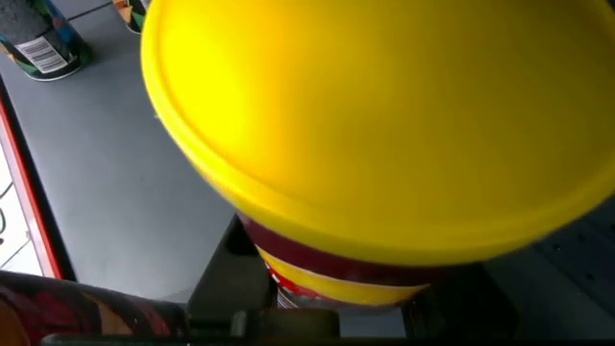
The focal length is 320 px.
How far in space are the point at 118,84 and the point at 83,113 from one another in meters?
0.046

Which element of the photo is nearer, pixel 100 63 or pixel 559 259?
pixel 559 259

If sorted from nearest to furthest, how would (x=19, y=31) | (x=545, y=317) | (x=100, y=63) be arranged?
(x=545, y=317), (x=19, y=31), (x=100, y=63)

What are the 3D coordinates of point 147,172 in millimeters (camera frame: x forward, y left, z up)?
(277, 136, 1)

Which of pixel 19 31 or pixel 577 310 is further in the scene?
pixel 19 31

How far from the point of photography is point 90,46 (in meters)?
0.359

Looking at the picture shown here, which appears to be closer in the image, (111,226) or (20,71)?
(111,226)

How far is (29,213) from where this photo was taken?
262 millimetres

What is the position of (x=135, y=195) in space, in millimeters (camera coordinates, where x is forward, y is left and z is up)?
(266, 140, -18)

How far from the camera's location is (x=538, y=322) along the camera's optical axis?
0.213 m

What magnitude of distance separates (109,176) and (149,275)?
10.0 cm

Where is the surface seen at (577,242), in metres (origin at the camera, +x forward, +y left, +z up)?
(0.209, -0.180, -0.046)

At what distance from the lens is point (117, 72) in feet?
1.111

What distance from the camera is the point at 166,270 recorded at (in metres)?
0.234

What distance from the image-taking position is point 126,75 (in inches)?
13.25

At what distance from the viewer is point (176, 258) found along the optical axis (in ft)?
0.784

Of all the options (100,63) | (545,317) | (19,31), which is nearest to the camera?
(545,317)

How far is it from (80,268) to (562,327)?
0.340 meters

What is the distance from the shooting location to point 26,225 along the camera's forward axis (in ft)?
0.849

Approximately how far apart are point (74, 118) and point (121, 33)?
12.8cm

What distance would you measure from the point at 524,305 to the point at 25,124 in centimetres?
44.6

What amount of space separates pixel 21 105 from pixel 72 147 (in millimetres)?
84

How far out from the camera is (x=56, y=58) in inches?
12.36
